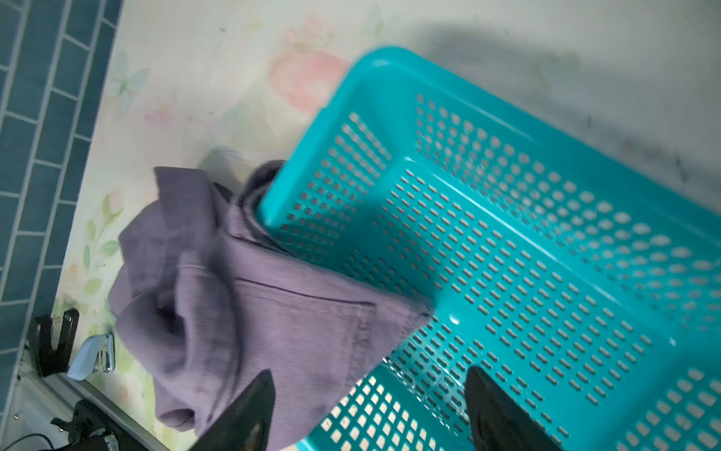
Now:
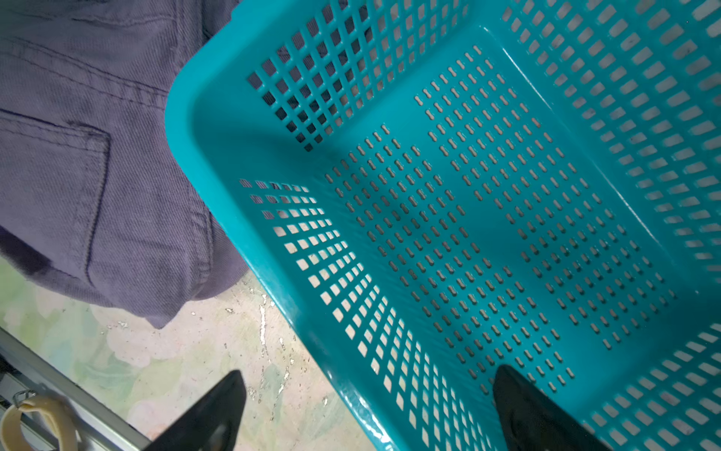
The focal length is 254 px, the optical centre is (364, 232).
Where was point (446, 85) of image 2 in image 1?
[390, 206]
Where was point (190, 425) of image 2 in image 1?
on the gripper
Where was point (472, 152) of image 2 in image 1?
[424, 250]
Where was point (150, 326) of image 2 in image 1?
hidden
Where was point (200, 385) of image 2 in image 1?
out of view
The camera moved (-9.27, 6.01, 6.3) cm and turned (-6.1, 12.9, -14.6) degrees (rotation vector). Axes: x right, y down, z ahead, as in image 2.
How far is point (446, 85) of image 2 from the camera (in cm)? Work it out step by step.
In image 1: (390, 206)
Lens distortion: small, but non-square pixels can throw off triangulation
Estimated depth: about 21.5 cm
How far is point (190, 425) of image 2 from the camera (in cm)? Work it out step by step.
In image 1: it moves with the camera, so can't triangulate
Estimated depth: about 6.8 cm
